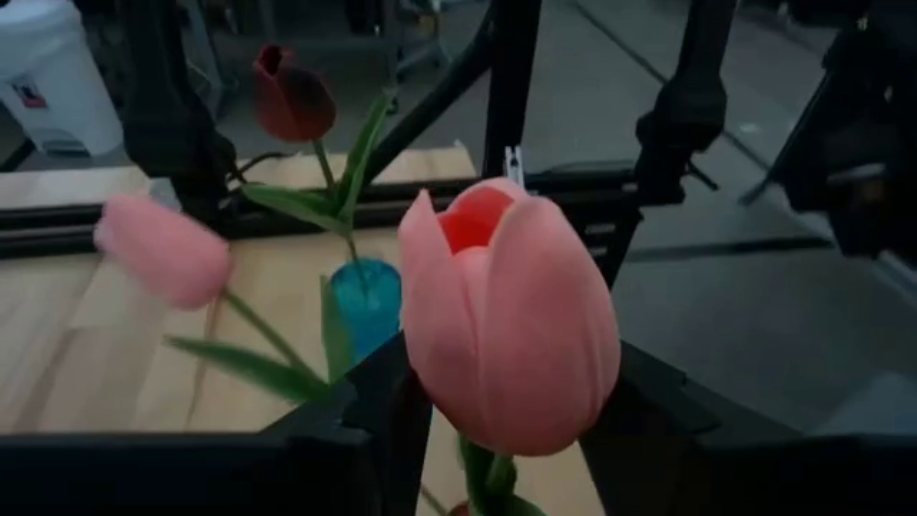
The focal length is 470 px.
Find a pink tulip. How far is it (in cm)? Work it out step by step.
Position in the image: (509, 323)
Endpoints: (406, 335), (611, 302)
Apparent span = sqrt((611 - 406)**2 + (335 - 302)**2) = 208 px
Real span ~ 3.5 cm
Depth = focal length * real span / apparent span = 470 * 3.5 / 208 = 7.9 cm
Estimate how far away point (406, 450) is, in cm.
7.5
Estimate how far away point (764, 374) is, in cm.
142.8
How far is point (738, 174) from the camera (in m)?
2.264
